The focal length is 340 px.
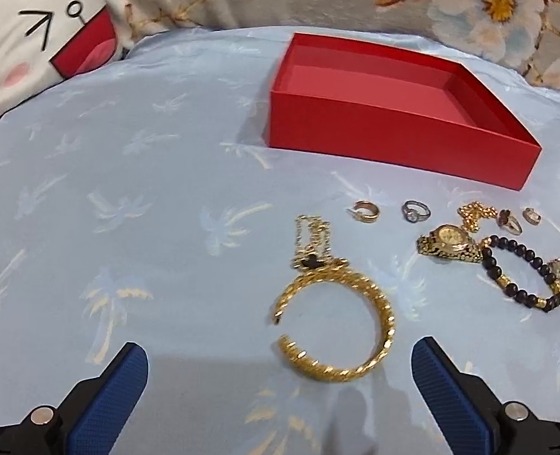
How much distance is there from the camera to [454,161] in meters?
0.25

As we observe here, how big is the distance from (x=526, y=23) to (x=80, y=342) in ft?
2.41

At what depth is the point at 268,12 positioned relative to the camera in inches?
20.07

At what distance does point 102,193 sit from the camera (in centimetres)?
21.6

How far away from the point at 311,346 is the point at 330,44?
15.90 inches

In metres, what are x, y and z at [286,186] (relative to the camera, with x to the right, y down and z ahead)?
(0.005, -0.028, 0.233)

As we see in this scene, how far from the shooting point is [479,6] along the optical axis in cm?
41.7

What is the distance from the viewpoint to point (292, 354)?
14.0 centimetres

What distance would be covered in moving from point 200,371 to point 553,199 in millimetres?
343

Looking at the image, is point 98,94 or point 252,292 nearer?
point 252,292

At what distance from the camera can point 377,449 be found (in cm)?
11.1

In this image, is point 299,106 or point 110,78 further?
point 110,78

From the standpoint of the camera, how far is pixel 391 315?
0.513 feet

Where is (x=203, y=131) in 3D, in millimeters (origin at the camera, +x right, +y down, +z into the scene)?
(-67, -85, 287)

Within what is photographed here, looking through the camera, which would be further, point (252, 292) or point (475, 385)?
point (252, 292)

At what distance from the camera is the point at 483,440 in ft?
0.19

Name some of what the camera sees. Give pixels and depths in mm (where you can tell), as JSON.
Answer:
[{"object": "gold chain", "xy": [312, 239]}, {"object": "dark bead bracelet", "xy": [523, 272]}, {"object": "gold watch", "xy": [448, 239], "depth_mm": 186}, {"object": "pink rabbit cushion", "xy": [17, 24]}, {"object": "gold bangle", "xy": [340, 322]}, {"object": "empty red box", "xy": [393, 112], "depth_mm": 234}]

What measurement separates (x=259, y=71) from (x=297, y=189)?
10.00 inches
